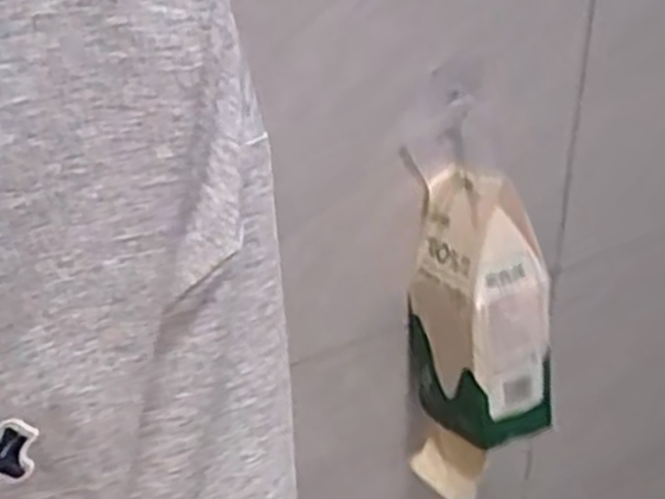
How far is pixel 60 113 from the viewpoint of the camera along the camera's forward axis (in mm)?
228

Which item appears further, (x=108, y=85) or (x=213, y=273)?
(x=213, y=273)

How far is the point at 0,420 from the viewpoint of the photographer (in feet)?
0.778

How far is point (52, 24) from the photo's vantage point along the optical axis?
0.220 m

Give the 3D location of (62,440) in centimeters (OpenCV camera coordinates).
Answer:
(-7.5, 5.3, 25.4)

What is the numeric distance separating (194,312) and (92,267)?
50 millimetres

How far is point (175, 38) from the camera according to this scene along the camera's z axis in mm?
238

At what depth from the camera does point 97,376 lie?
0.256m

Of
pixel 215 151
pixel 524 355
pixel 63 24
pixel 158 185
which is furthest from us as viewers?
pixel 524 355

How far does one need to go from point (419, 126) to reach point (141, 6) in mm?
687

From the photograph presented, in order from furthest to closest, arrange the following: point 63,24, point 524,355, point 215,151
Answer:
1. point 524,355
2. point 215,151
3. point 63,24

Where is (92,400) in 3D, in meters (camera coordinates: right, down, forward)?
(-0.067, 0.042, 0.257)

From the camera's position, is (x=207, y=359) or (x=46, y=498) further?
(x=207, y=359)

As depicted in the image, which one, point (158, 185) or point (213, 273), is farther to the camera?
point (213, 273)

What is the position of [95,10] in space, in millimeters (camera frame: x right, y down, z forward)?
(-57, -58, 226)

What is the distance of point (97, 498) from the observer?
27.1 cm

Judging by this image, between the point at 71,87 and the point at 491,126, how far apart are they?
72.5 cm

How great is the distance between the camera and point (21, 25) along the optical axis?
0.219 metres

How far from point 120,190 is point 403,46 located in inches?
25.82

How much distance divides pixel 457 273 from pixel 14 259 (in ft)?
2.372

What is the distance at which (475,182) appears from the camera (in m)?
0.906

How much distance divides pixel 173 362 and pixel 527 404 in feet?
2.314

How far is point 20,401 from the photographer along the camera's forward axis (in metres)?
0.240
